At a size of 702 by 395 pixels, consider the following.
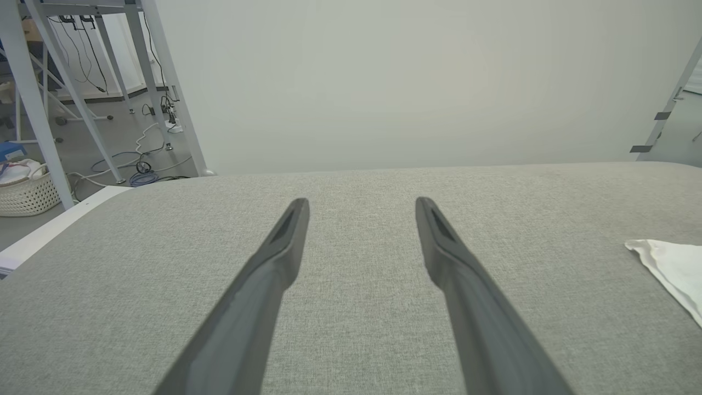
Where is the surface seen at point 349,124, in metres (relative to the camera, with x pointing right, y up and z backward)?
(-0.001, 0.153, -0.633)

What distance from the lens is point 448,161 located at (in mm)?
689

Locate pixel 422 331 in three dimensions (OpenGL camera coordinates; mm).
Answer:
(54, -106, -197)

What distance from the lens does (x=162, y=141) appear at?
1.556 meters

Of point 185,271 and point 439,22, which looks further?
point 439,22

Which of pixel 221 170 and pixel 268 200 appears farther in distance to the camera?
pixel 221 170

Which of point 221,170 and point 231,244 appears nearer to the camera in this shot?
point 231,244

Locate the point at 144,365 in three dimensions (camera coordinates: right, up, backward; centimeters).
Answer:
(-14.5, -12.5, -18.1)

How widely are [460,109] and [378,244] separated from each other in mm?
479

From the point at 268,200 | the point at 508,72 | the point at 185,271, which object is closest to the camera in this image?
the point at 185,271

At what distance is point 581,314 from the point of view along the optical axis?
0.665 feet

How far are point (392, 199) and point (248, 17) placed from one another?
459mm

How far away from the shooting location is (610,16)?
0.513 metres

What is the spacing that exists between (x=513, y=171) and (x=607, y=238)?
0.169m

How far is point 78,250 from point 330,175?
1.039ft

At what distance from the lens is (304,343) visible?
0.192 meters

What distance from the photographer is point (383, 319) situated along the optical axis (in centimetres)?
20.5

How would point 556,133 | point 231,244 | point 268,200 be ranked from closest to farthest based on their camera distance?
point 231,244
point 268,200
point 556,133

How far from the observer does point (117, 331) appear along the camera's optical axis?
0.203 meters

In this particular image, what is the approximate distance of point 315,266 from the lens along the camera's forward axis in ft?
0.820

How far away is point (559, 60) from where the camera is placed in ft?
1.841

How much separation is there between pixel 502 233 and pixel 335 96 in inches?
17.70

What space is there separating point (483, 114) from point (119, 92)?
2.778m
